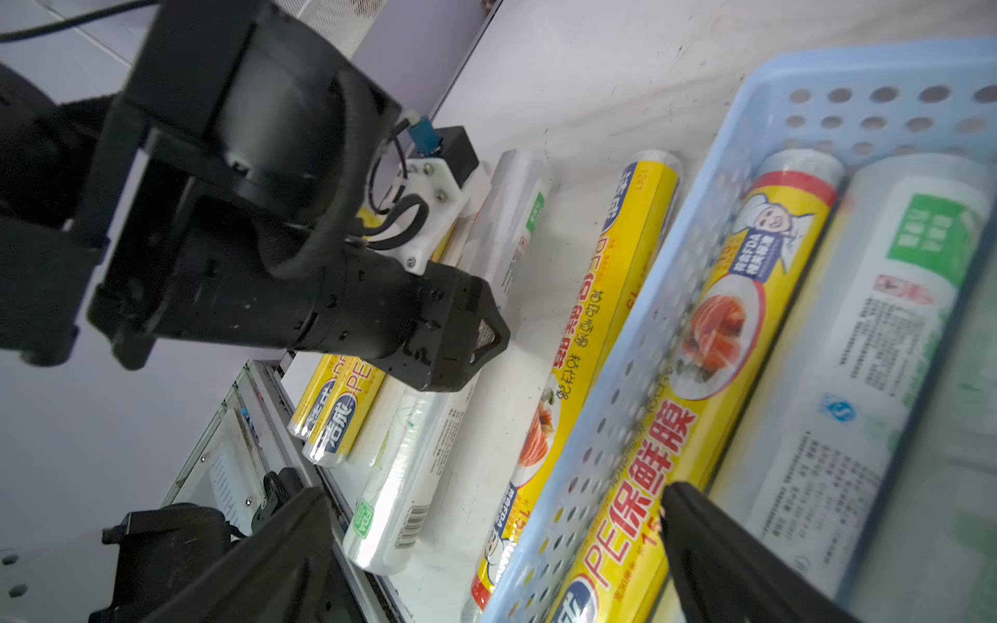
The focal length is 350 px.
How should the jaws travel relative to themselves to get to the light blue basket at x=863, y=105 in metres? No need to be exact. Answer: 0.17m right, 0.09m up and 0.12m forward to reach the light blue basket.
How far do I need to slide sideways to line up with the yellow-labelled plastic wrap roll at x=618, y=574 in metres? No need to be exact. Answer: 0.06m right or so.
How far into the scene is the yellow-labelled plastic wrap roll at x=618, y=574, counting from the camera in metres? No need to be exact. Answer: Around 0.17m.
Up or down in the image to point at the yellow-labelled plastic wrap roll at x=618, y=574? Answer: In the picture, down.
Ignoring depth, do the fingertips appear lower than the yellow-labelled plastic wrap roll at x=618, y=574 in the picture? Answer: No.
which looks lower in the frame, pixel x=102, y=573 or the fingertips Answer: In the frame, pixel x=102, y=573 appears lower than the fingertips.
